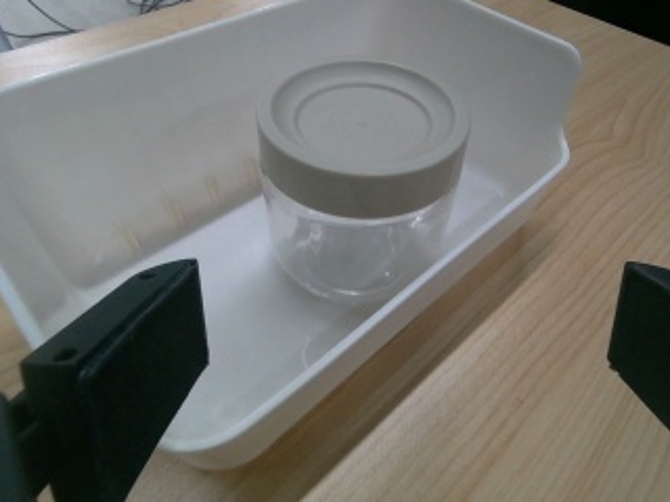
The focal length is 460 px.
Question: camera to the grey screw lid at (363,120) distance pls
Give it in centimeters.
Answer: ~17.1 centimeters.

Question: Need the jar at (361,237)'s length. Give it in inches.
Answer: ~4.0 inches.

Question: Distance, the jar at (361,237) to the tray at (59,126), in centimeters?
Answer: ~12.8 centimeters.

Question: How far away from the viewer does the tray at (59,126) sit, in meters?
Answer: ~0.178 meters.

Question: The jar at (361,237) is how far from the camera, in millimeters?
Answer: ~163 millimeters.

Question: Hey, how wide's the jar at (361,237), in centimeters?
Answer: ~7.1 centimeters.

